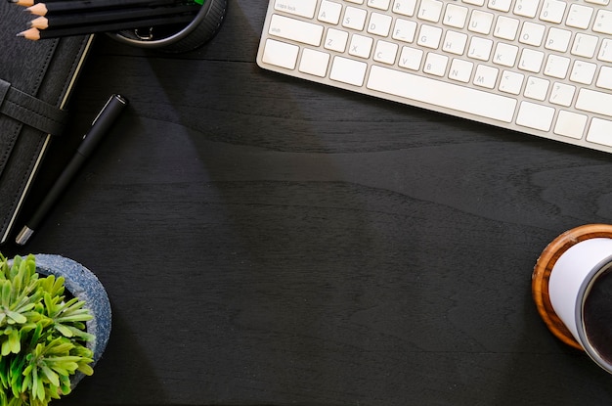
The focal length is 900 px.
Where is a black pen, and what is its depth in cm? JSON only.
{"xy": [75, 161], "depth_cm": 68.2}
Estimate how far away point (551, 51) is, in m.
0.656
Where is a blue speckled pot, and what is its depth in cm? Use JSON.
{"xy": [85, 293], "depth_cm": 63.9}
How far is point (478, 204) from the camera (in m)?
0.686
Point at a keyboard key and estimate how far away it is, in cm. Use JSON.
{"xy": [443, 93], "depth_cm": 66.6}
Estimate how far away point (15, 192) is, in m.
0.665
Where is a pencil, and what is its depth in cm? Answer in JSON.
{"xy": [105, 26], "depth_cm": 58.7}
